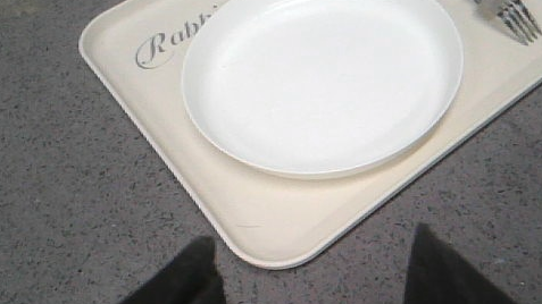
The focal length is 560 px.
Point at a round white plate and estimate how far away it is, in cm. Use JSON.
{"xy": [323, 70], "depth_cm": 37.8}
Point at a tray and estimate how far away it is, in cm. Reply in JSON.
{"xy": [275, 221], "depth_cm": 31.6}
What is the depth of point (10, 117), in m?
0.391
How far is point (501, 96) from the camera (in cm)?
34.9
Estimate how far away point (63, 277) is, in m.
0.312
